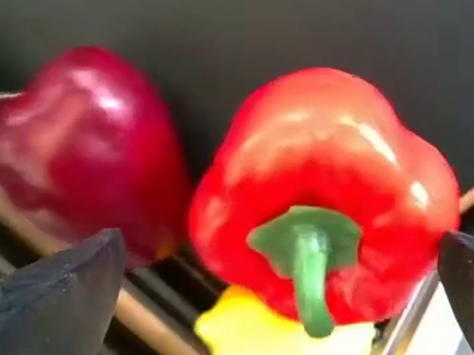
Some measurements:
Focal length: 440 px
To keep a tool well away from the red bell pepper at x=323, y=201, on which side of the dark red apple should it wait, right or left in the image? left
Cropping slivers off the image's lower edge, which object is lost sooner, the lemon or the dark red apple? the lemon
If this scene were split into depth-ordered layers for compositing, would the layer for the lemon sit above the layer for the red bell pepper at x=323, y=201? no
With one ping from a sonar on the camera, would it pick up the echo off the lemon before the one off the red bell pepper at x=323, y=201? no
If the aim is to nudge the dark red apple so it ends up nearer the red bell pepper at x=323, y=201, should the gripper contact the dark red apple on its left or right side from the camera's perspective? left
